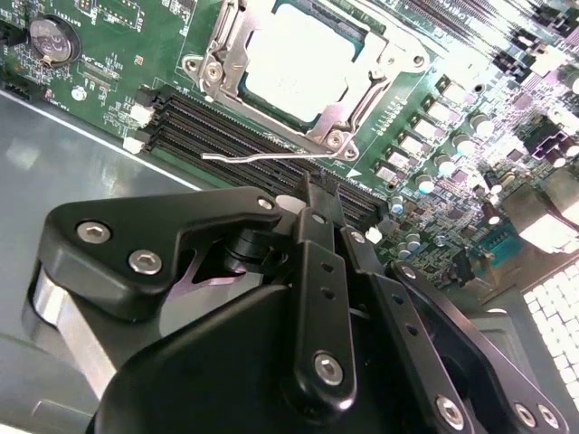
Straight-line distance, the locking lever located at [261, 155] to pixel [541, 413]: 16.1 cm.
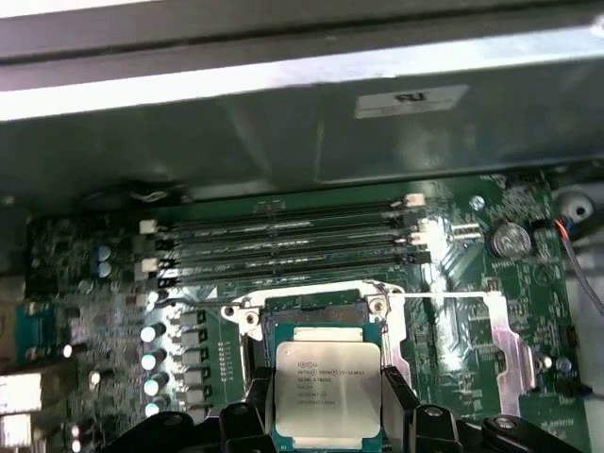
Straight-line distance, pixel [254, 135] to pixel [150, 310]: 13.3 cm.
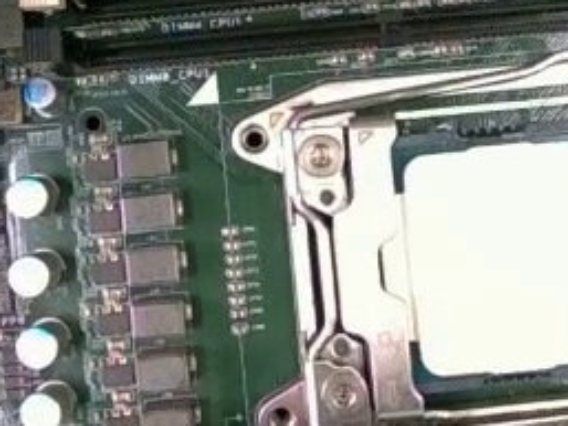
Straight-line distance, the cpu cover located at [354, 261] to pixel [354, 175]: 1.7 cm.
